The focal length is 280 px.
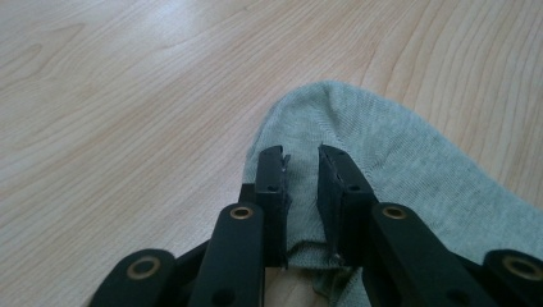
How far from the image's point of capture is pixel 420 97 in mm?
147

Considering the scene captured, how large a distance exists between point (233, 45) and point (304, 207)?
0.108 metres

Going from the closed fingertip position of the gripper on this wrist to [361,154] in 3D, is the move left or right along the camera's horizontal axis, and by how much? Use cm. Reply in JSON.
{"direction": "right", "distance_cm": 2.5}

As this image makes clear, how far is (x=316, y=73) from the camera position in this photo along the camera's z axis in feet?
0.498

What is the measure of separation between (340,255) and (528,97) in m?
0.154

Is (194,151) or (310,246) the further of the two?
(194,151)

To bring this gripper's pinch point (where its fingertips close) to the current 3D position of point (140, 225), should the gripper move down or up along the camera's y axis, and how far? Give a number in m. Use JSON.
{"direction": "down", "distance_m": 0.021}

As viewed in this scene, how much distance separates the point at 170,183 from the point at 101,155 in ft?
0.116

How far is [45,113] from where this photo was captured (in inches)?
5.21

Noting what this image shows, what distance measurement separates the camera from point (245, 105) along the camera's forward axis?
14.0 cm

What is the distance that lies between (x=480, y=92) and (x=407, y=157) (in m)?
0.085

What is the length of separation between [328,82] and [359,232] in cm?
7.6

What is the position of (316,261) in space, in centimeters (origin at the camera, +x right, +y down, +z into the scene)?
(1.4, 3.4, 8.6)

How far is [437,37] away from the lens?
0.559ft

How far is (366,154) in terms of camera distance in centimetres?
10.6

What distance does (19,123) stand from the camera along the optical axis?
0.129m

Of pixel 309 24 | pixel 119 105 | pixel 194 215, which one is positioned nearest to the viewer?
pixel 194 215

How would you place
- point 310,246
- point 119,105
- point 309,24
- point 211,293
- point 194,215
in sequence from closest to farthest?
point 211,293 < point 310,246 < point 194,215 < point 119,105 < point 309,24

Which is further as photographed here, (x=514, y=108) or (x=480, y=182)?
(x=514, y=108)

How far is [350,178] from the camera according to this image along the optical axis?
0.077 meters

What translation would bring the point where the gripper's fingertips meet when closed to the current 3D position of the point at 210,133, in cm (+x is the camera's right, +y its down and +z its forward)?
(-3.8, -1.7, 1.8)

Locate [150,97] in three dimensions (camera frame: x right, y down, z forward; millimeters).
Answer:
(-61, -28, 139)

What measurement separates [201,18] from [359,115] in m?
0.116

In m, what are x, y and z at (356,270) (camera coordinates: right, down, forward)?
(0.027, 0.037, 0.087)

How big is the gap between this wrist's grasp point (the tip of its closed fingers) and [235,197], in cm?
2.8

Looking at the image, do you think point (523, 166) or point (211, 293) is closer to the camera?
point (211, 293)

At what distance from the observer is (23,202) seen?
0.112m
